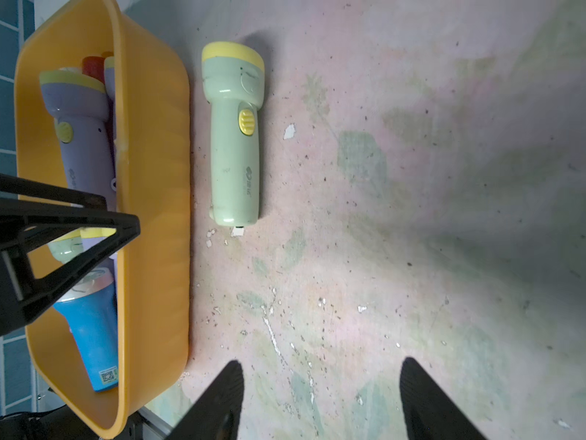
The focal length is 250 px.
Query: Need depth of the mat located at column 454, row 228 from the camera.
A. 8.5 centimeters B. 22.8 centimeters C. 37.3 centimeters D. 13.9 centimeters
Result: D
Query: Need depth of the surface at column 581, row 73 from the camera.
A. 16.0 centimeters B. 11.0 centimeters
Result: B
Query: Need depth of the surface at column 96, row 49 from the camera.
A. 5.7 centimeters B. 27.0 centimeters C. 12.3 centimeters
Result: B
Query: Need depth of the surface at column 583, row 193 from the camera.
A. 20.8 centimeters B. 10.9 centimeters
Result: B
